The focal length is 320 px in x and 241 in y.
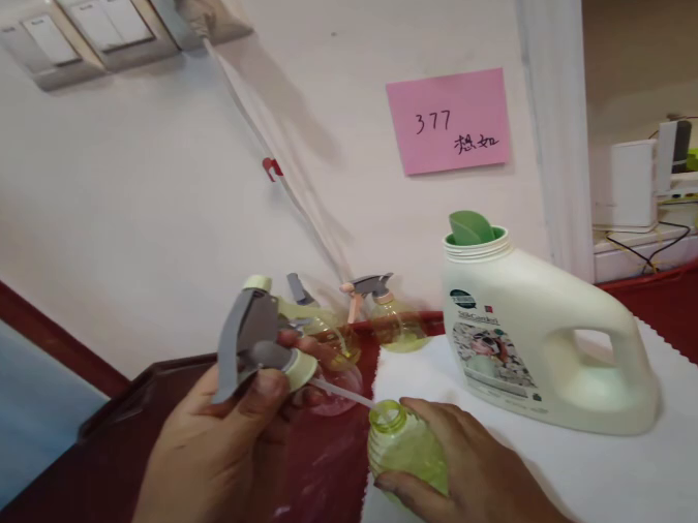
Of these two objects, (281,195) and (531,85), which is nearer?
(531,85)

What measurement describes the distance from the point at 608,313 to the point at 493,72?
366 mm

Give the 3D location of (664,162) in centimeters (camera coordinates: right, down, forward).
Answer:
(53.7, -22.5, 46.1)

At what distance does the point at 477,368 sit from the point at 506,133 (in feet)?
1.213

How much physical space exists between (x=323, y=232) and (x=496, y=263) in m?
0.301

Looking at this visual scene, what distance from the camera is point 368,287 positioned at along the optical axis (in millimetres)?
450

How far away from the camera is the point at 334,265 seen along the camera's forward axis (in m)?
0.522

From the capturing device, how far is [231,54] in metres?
0.382

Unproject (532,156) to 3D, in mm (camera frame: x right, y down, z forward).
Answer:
(237, -182, 383)

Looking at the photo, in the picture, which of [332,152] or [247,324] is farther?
[332,152]

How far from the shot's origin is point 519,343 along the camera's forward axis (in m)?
0.263

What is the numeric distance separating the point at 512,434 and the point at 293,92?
21.67 inches

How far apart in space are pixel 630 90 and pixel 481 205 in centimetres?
56.7

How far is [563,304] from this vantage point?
22.5 centimetres

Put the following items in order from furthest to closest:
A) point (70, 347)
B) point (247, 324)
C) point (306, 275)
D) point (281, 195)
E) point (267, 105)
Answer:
point (70, 347) > point (306, 275) > point (281, 195) > point (267, 105) > point (247, 324)

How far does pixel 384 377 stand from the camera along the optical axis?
1.491 feet

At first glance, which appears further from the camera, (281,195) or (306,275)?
(306,275)

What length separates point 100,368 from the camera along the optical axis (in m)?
0.731

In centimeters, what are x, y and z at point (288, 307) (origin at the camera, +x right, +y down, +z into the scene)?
(-3.8, 4.1, 23.0)

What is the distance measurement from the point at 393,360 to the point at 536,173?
40.5 cm

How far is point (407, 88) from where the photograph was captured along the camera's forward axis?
371 millimetres

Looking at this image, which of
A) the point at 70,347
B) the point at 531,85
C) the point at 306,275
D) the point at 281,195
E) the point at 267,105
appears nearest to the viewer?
the point at 531,85

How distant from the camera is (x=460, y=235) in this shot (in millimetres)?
257
